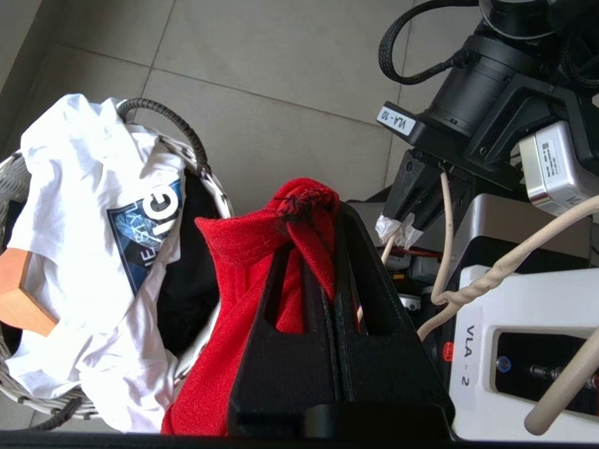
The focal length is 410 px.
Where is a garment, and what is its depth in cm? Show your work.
Position in the image: (98, 223)
Endpoints: (88, 396), (102, 103)
Span in pixels = sqrt((102 - 88)^2 + (396 - 103)^2) = 293 px
Real span ≈ 37.7 cm
Depth = focal length * real span / span in pixels = 410 * 37.7 / 293 = 52.8 cm
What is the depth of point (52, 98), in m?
0.913
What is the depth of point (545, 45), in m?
0.229
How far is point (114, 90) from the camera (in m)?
0.936
